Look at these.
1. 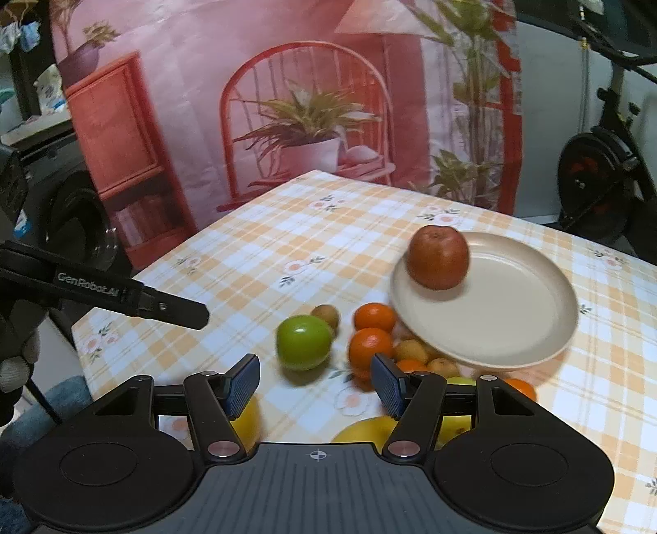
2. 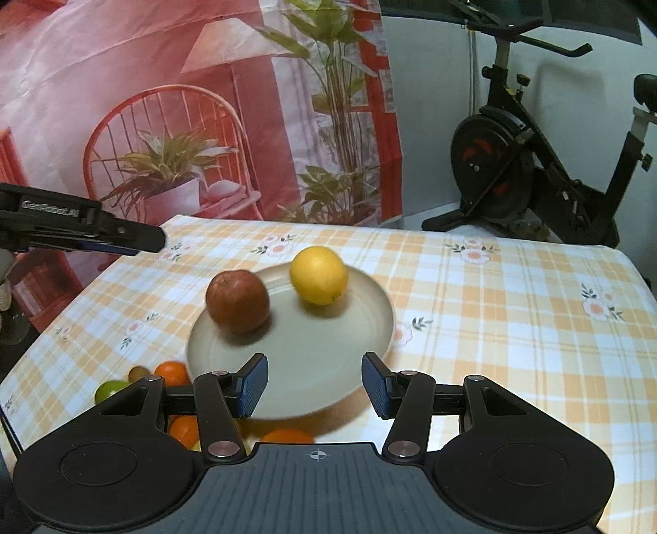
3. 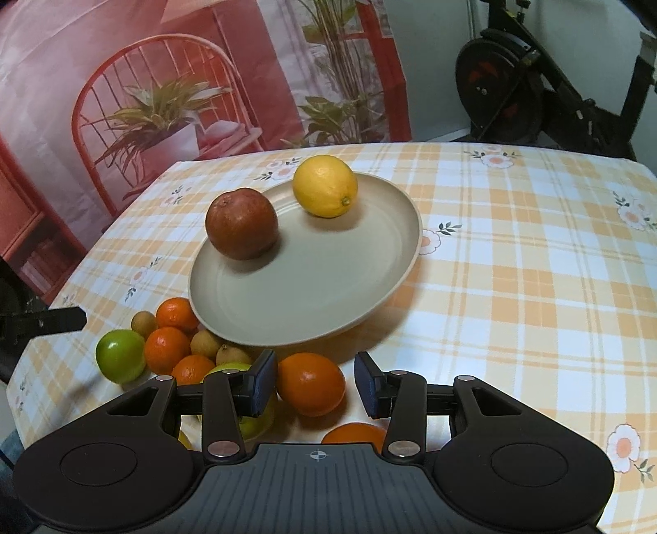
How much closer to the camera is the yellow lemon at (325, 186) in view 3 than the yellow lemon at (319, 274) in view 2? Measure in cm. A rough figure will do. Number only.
4

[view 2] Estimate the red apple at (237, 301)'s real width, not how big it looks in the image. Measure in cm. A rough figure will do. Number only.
6

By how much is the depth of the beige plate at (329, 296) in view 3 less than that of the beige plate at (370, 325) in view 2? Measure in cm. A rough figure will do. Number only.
6

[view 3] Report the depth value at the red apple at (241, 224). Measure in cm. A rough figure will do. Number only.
24

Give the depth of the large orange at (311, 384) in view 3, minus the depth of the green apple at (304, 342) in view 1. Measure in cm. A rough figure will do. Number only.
-8

